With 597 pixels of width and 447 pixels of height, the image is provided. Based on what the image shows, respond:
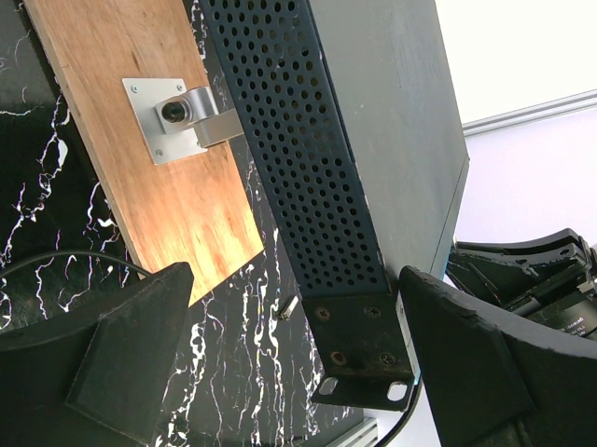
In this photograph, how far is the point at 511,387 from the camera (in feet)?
0.232

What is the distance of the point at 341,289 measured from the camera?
155 mm

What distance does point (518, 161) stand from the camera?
89.4cm

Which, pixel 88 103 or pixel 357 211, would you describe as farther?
pixel 88 103

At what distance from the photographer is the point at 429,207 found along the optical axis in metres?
0.231

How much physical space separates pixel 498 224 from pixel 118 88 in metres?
0.856

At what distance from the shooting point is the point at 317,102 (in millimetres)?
129

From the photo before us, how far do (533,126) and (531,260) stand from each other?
2.439ft

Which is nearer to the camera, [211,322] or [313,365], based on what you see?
[211,322]

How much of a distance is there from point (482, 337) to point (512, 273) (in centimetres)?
28.7

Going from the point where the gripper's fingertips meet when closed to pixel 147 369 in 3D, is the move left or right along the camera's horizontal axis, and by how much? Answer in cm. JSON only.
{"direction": "left", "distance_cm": 4.3}

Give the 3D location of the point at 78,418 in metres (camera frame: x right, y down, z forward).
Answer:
(-0.046, 0.040, 0.075)

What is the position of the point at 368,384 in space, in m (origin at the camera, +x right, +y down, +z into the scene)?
(0.030, 0.069, 0.157)

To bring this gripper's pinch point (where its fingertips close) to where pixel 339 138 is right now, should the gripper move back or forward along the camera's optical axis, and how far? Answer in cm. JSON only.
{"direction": "back", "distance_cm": 1.8}

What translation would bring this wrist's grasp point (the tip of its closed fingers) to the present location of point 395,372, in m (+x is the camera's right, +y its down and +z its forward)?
(0.043, 0.044, 0.007)

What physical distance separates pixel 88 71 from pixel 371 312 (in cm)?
38.1

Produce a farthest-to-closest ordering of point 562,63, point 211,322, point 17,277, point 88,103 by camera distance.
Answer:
1. point 562,63
2. point 211,322
3. point 88,103
4. point 17,277

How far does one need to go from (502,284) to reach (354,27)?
280 millimetres

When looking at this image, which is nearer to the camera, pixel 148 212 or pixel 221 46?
pixel 221 46

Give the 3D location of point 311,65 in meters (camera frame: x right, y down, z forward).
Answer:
(0.004, -0.056, 0.126)

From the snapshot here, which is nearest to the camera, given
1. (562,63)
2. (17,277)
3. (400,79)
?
(400,79)

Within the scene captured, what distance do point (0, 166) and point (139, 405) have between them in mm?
301

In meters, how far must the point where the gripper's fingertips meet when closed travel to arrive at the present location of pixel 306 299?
0.022

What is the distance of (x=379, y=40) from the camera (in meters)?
0.187

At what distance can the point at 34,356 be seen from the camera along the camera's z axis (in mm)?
62

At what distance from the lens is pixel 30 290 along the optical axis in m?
0.304

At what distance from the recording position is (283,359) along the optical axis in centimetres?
61.3
